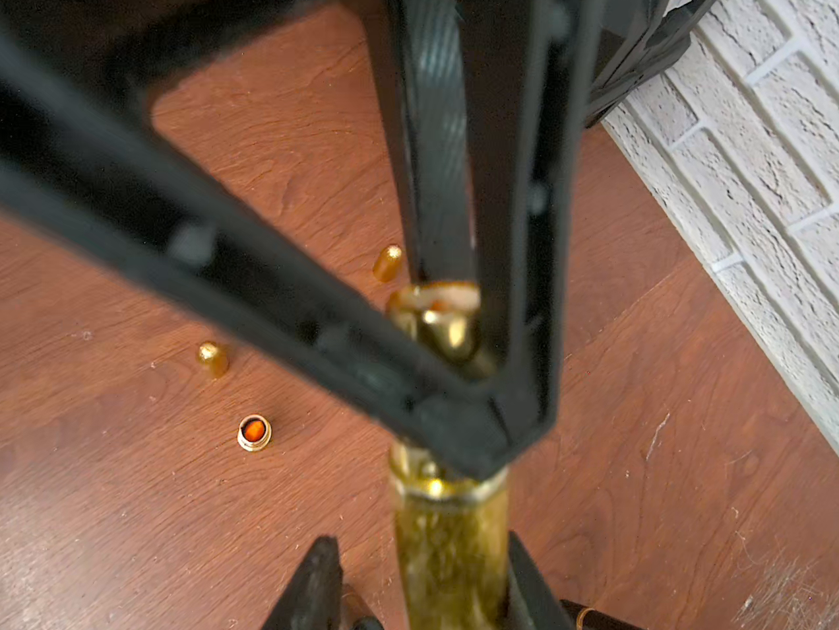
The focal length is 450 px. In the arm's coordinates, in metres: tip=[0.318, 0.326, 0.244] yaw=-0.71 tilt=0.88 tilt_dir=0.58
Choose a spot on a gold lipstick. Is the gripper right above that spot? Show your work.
Gold lipstick: pixel (451, 590)
Where the gripper would land: (423, 562)
Error right in the picture: about -0.004 m
Error up in the picture: about 0.000 m
Picture right, in the arm's axes = (cos(yaw), sin(yaw)) = (cos(-0.71), sin(-0.71)) = (0.758, -0.652)
Picture up, in the arm's axes = (-sin(yaw), cos(yaw)) = (0.652, 0.758)
Move = error right * picture right + error up * picture up = -0.004 * (0.758, -0.652) + 0.000 * (0.652, 0.758) = (-0.003, 0.003) m
New position = tip + move = (0.318, 0.326) + (-0.003, 0.003) = (0.315, 0.329) m
Length of the move = sqrt((-0.003)^2 + 0.003^2) = 0.004 m
Lined up (within 0.02 m)? 0.004 < 0.02, so yes
